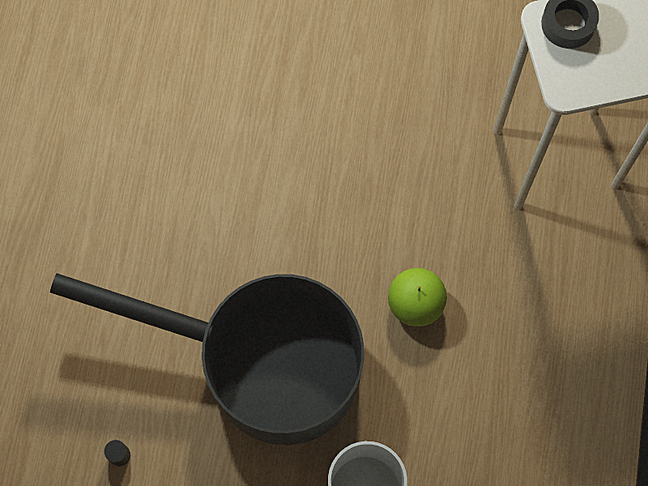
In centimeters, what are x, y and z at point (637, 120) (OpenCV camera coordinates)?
(37.0, -14.5, 155.3)

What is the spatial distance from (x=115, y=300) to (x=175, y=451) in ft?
0.619

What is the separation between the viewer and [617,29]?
125.9 centimetres

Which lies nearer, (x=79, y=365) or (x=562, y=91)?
(x=562, y=91)

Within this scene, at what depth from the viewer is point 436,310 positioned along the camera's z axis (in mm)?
1437

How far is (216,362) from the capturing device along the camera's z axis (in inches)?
57.64

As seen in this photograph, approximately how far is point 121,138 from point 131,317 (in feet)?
0.872

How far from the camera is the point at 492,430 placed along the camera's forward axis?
144.4 centimetres

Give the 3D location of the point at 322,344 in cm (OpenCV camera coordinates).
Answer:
(-0.1, 11.3, 146.9)

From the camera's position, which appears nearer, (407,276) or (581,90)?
(581,90)

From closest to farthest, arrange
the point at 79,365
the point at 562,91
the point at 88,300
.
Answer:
the point at 562,91, the point at 88,300, the point at 79,365

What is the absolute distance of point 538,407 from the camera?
4.762ft

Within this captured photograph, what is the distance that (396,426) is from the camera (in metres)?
1.446

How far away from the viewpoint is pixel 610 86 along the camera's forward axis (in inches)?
48.86

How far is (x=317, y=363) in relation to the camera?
146.3 cm

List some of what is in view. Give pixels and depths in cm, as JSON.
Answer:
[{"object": "cap", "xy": [117, 453], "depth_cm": 140.6}, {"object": "pot", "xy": [263, 351], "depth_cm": 146.7}]

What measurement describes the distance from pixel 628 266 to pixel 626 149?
0.143 metres

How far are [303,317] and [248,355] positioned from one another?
75mm
